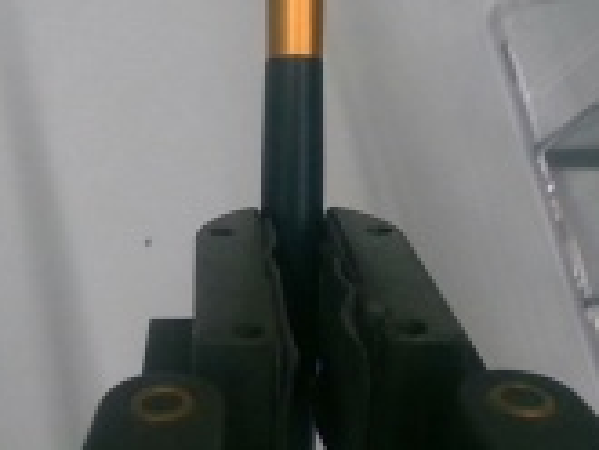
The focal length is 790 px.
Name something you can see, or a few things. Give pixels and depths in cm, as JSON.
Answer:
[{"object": "brush", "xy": [292, 9], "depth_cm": 8.7}]

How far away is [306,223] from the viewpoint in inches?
3.54

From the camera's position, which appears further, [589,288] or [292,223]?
[589,288]

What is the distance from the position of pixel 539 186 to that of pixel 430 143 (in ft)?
0.100

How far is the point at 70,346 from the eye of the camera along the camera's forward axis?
0.611ft

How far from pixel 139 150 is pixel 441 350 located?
140 millimetres

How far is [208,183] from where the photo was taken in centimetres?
20.0

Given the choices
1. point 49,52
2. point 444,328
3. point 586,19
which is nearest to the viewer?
point 444,328

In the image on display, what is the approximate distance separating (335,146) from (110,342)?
0.076 m

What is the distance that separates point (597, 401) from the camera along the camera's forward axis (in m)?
0.203

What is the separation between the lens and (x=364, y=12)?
0.217 meters

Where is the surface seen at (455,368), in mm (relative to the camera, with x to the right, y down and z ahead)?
(14, 13, 74)

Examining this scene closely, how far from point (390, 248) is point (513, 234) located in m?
0.129

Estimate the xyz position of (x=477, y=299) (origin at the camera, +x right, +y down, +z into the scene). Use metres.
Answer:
(0.044, 0.019, 0.205)

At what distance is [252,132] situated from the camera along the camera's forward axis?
20.5cm

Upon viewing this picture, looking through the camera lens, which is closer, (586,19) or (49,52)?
(586,19)

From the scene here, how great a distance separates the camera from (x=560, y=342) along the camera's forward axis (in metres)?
0.206

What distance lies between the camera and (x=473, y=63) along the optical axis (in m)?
0.219
